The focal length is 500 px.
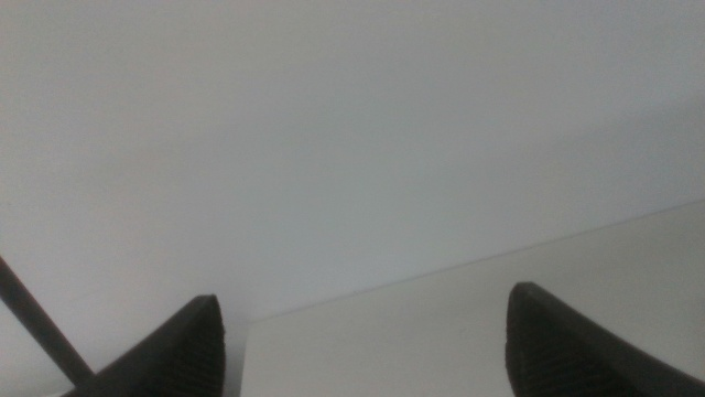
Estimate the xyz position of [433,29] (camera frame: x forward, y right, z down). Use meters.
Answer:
(0.549, 0.089, -0.186)

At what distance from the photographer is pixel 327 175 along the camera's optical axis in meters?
0.62

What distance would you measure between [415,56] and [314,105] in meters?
0.13

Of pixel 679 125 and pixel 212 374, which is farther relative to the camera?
pixel 679 125

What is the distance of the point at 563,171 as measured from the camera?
0.66 metres

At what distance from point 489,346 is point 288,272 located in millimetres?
281

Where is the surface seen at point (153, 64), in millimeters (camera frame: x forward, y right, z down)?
(534, -211, -143)

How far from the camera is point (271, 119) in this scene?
581 mm

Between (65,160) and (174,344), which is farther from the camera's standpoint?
(65,160)

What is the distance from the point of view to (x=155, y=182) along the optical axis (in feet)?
1.98

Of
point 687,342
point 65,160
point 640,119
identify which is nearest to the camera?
point 687,342

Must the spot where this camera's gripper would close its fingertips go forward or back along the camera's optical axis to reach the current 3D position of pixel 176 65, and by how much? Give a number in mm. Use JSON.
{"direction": "forward", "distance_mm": 418}

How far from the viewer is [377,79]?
1.874 feet

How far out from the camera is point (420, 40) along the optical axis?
55.4cm

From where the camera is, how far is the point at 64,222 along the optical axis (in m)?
0.62

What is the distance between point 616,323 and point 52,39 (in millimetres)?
676

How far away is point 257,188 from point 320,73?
6.47 inches

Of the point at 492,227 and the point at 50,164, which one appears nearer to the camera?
the point at 50,164

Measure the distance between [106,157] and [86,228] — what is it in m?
0.11

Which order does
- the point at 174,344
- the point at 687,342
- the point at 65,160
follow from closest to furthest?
the point at 174,344 → the point at 687,342 → the point at 65,160

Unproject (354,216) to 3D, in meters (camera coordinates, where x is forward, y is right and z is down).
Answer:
(0.657, 0.003, 0.024)

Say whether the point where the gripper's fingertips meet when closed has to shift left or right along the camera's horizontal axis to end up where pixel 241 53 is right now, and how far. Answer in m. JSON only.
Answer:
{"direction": "left", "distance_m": 0.122}

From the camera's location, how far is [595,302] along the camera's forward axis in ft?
1.95

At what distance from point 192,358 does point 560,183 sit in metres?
0.65

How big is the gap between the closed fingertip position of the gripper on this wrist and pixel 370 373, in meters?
0.51

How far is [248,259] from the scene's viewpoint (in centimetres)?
67.5

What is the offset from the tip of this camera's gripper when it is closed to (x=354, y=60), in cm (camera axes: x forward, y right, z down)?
(43.7, -0.2, -18.5)
